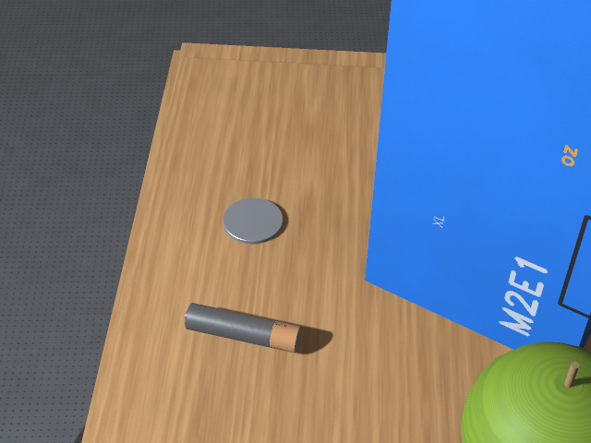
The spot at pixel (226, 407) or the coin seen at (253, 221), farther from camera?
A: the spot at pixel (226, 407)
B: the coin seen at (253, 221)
B: the coin seen at (253, 221)

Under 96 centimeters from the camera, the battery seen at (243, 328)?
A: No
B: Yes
B: Yes

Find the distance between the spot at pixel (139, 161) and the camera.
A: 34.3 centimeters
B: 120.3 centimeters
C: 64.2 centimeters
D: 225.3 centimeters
D: 225.3 centimeters

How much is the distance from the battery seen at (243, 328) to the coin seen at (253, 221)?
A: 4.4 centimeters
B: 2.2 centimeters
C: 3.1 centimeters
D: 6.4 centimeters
D: 6.4 centimeters

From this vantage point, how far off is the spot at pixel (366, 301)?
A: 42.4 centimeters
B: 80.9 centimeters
A: 42.4 centimeters

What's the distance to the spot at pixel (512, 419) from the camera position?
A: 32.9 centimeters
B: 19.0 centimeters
A: 32.9 centimeters

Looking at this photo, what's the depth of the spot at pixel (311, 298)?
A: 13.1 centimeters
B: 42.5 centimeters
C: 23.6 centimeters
B: 42.5 centimeters

